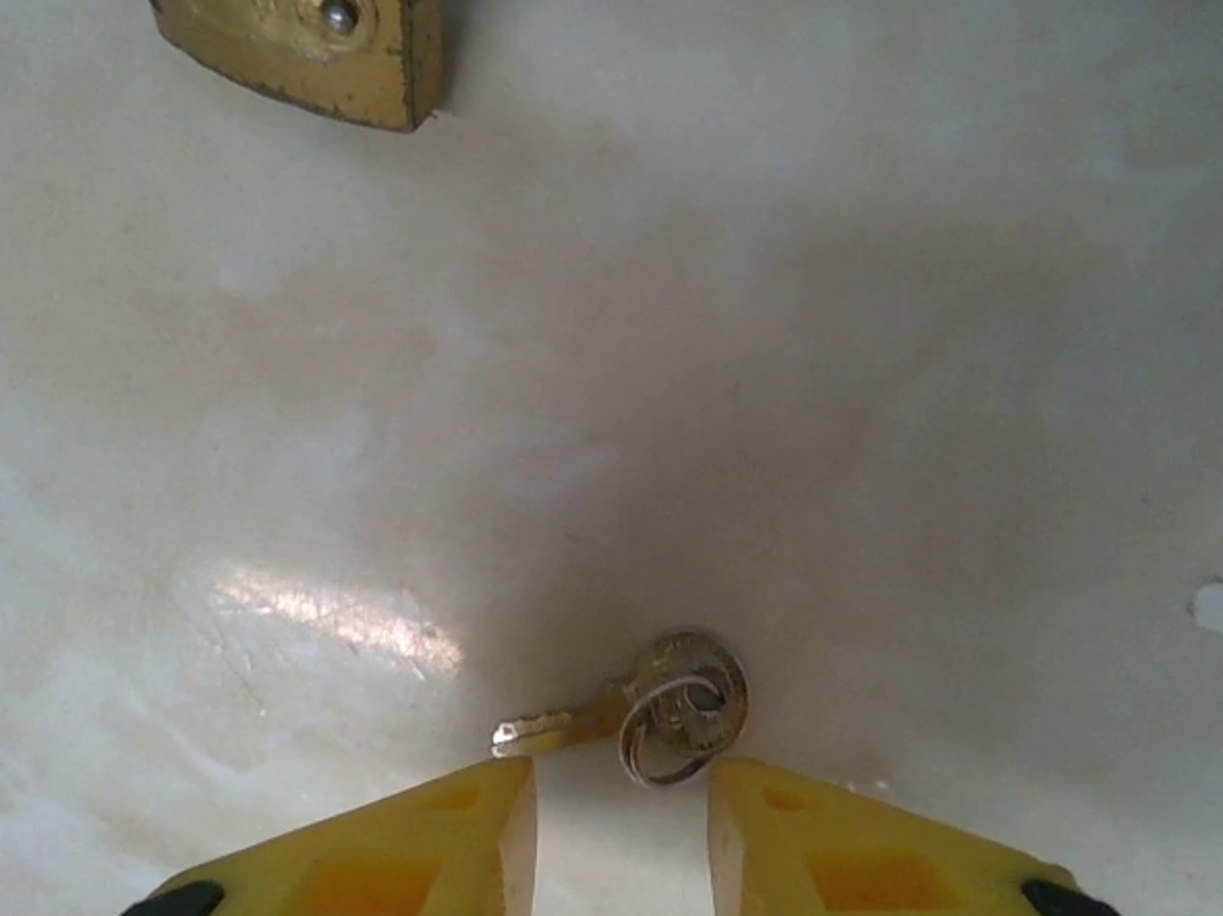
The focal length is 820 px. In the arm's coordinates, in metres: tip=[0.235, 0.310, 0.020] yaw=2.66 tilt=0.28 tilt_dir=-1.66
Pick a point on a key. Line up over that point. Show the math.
Key: at (649, 718)
Where the gripper would land: (631, 752)
Gap right in the image ≈ 0.002 m
Gap up in the image ≈ 0.005 m
Image right, in the arm's axes = (cos(yaw), sin(yaw)) = (cos(2.66), sin(2.66)) = (-0.886, 0.463)
Image up, in the arm's axes = (-sin(yaw), cos(yaw)) = (-0.463, -0.886)
Move = gap right · image right + gap up · image up = 0.002 · (-0.886, 0.463) + 0.005 · (-0.463, -0.886) = (-0.004, -0.004) m
New position = tip + move = (0.235, 0.310) + (-0.004, -0.004) = (0.231, 0.306) m
Length of the move = √((-0.004)² + (-0.004)²) = 0.006 m
Lined up to begin with (within 0.02 m)? 0.006 < 0.02, so yes
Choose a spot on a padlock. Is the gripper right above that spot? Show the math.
Padlock: at (309, 46)
Where the gripper would land: (631, 752)
Gap right in the image ≈ -0.031 m
Gap up in the image ≈ 0.080 m
Image right, in the arm's axes = (cos(yaw), sin(yaw)) = (cos(2.66), sin(2.66)) = (-0.886, 0.463)
Image up, in the arm's axes = (-sin(yaw), cos(yaw)) = (-0.463, -0.886)
Move = gap right · image right + gap up · image up = -0.031 · (-0.886, 0.463) + 0.080 · (-0.463, -0.886) = (-0.010, -0.085) m
New position = tip + move = (0.235, 0.310) + (-0.010, -0.085) = (0.225, 0.225) m
Length of the move = √((-0.010)² + (-0.085)²) = 0.086 m
Lined up (within 0.02 m)? 0.086 ≥ 0.02, so no
